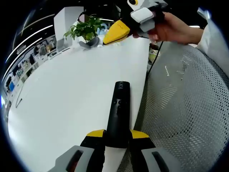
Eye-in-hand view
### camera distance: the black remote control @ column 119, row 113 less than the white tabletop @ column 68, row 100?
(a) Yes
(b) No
a

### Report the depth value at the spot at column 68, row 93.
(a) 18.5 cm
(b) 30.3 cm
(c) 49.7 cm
a

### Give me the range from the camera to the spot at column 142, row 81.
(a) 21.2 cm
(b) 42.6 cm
a

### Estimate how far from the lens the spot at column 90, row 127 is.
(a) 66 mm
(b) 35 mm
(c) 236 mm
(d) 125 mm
d

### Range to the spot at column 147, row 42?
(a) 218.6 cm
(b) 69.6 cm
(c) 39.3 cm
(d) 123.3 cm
b

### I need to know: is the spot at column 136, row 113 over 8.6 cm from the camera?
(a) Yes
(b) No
a

